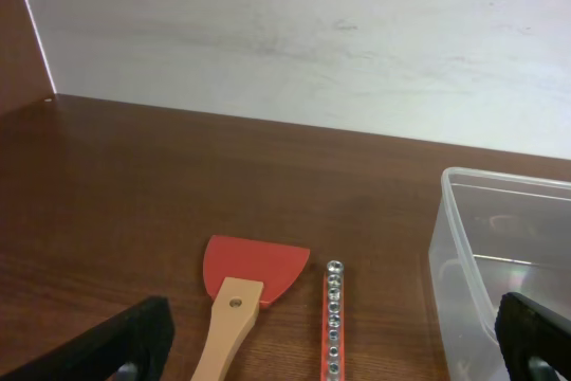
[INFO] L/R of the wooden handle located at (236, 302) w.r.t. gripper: left
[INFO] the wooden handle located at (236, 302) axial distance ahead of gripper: 5.4 in
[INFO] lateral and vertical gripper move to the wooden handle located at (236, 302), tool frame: left by 3.2 in / down by 5.1 in
